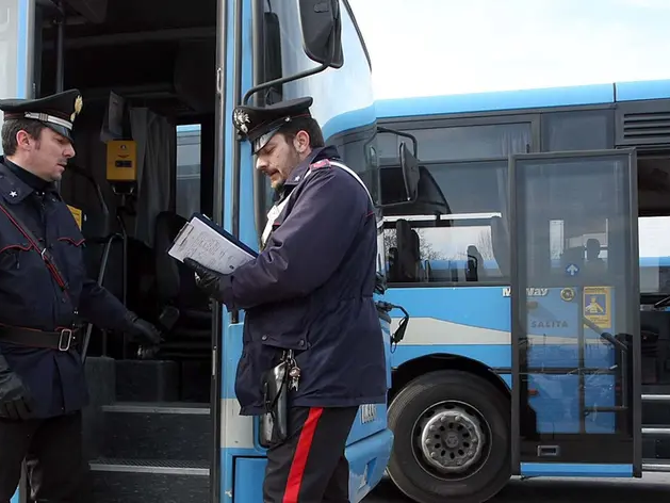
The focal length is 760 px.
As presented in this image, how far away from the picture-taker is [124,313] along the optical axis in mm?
3063

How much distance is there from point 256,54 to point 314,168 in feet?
2.12

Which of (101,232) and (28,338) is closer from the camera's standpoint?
(28,338)

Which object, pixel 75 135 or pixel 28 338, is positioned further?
pixel 75 135

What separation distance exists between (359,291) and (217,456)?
0.83 metres

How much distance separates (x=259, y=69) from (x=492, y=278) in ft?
10.8

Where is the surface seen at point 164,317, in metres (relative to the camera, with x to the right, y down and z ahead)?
(-0.94, 0.36, 4.22)

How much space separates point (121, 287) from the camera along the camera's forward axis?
4.43m

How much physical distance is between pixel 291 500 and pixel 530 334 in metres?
3.49

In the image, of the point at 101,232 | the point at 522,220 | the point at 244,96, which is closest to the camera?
the point at 244,96

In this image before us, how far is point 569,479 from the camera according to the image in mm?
7129

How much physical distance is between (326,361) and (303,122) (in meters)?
0.82

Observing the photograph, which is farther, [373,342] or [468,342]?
[468,342]

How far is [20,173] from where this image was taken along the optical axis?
275 centimetres

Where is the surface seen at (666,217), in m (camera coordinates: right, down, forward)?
(3.05, -0.31, 6.88)

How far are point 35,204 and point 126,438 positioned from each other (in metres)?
1.17

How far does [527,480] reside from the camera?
7053mm

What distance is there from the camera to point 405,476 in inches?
222

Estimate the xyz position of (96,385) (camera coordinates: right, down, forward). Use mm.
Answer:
(-1085, 608, 3483)

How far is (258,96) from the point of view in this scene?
2.78 meters

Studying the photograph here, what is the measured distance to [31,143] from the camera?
275 cm

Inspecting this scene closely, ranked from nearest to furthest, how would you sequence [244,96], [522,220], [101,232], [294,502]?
[294,502] → [244,96] → [101,232] → [522,220]

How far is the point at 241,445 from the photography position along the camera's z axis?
268 centimetres
